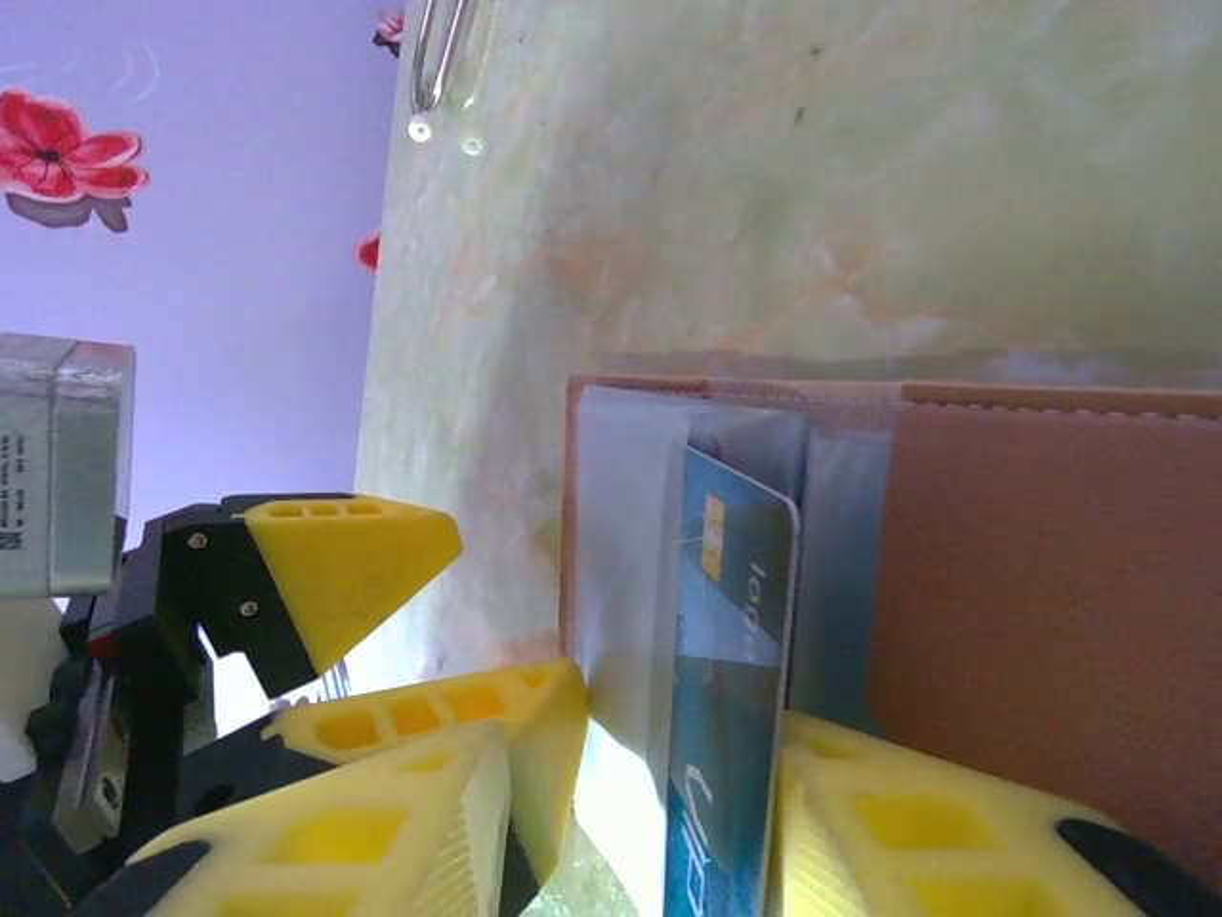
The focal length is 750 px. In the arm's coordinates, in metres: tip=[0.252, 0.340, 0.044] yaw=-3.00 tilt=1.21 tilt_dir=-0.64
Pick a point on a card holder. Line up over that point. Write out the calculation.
Card holder: pixel (1051, 574)
Spot straight below the gripper: (723, 744)
Error right in the image ≈ 0.038 m
Error up in the image ≈ 0.018 m
Image right, in the arm's axes = (cos(yaw), sin(yaw)) = (cos(-3.00), sin(-3.00)) = (-0.990, -0.141)
Image up, in the arm's axes = (-sin(yaw), cos(yaw)) = (0.141, -0.990)
Move = error right × image right + error up × image up = 0.038 × (-0.990, -0.141) + 0.018 × (0.141, -0.990) = (-0.035, -0.023) m
Goal = tip + move = (0.252, 0.340) + (-0.035, -0.023) = (0.217, 0.317) m
Distance to move = √((-0.035)² + (-0.023)²) = 0.042 m
Already lined up (within 0.02 m)? 0.042 ≥ 0.02, so no
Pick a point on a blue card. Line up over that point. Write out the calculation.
Blue card: pixel (736, 650)
Spot straight below the gripper: (723, 744)
Error right in the image ≈ 0.005 m
Error up in the image ≈ 0.012 m
Image right, in the arm's axes = (cos(yaw), sin(yaw)) = (cos(-3.00), sin(-3.00)) = (-0.990, -0.141)
Image up, in the arm's axes = (-sin(yaw), cos(yaw)) = (0.141, -0.990)
Move = error right × image right + error up × image up = 0.005 × (-0.990, -0.141) + 0.012 × (0.141, -0.990) = (-0.003, -0.013) m
Goal = tip + move = (0.252, 0.340) + (-0.003, -0.013) = (0.249, 0.327) m
Distance to move = √((-0.003)² + (-0.013)²) = 0.013 m
Already lined up (within 0.02 m)? 0.013 < 0.02, so yes
